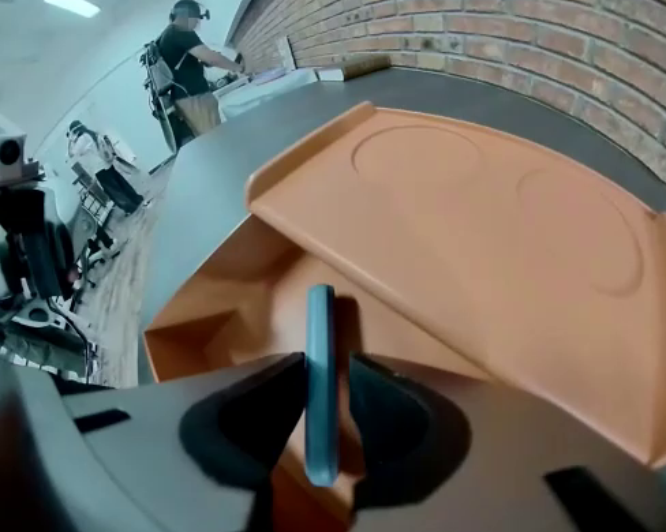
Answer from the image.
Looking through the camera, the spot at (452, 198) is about 8.4 centimetres away.
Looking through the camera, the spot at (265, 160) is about 29.9 centimetres away.
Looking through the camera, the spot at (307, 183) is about 11.5 centimetres away.
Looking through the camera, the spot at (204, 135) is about 56.1 centimetres away.
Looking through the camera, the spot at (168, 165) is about 298.5 centimetres away.
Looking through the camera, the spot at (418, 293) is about 6.8 centimetres away.
